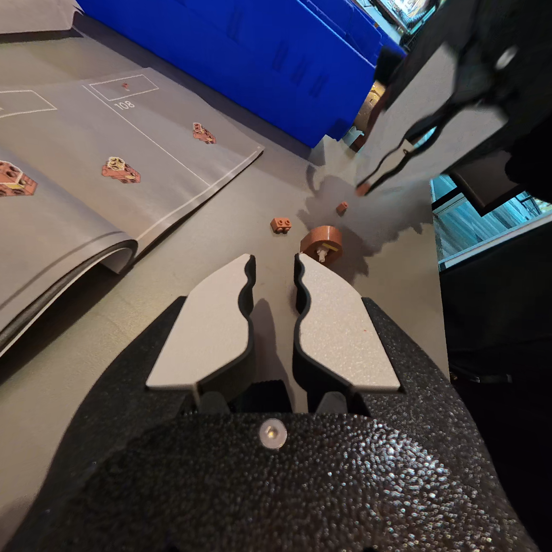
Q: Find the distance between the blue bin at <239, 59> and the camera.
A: 229 mm
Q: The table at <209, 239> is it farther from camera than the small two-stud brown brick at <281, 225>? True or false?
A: false
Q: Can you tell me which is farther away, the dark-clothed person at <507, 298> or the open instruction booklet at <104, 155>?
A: the dark-clothed person
